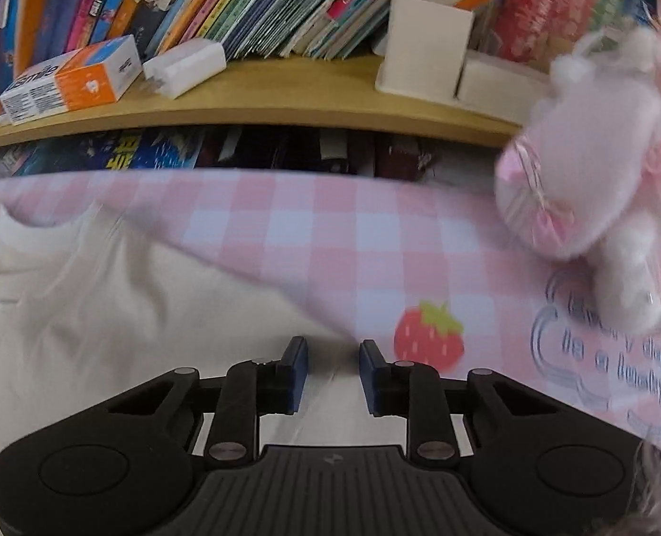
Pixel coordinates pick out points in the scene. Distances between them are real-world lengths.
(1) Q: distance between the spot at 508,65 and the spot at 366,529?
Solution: 27.1 centimeters
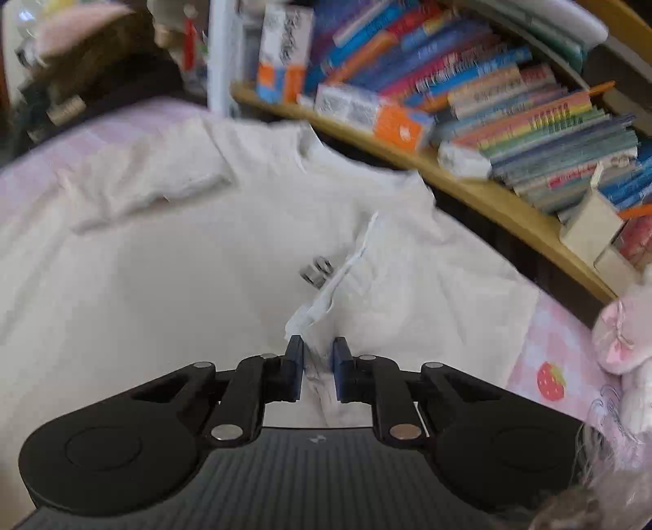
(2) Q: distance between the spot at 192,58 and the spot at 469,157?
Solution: 52.2 centimeters
